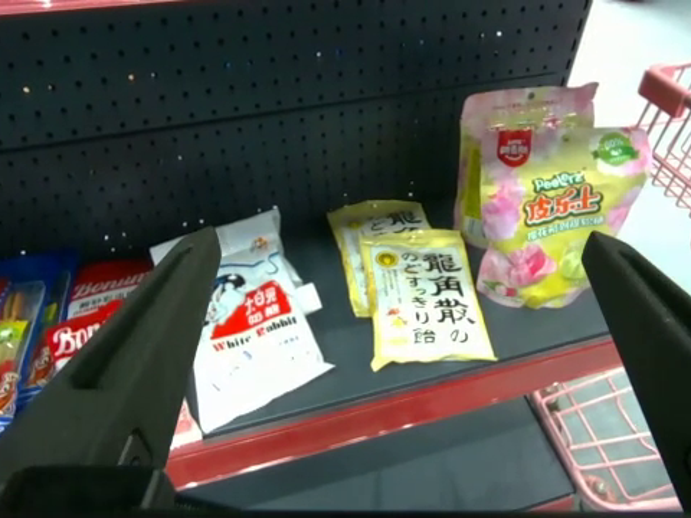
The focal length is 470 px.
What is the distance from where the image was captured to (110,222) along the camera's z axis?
59.5 cm

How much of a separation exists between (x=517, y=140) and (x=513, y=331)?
0.684 ft

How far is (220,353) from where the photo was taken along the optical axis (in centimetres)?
47.6

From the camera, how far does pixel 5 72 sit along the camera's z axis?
18.47 inches

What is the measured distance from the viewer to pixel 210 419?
456mm

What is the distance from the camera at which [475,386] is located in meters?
0.496

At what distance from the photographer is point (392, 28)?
0.526 m

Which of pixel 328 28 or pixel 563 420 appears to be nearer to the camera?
pixel 328 28

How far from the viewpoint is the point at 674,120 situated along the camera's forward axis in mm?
492

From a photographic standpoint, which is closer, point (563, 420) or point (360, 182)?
point (360, 182)

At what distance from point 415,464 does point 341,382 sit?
411 mm

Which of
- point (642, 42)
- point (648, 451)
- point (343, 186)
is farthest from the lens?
point (642, 42)

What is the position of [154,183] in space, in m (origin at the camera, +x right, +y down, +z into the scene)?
(-0.226, -0.089, 0.576)

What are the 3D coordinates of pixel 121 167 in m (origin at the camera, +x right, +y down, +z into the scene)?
(-0.255, -0.104, 0.554)

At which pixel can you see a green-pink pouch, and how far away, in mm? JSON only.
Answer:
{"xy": [542, 194], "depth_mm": 468}

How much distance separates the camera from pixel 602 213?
1.563 ft

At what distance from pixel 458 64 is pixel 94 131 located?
0.422 meters

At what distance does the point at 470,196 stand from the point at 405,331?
0.594 feet
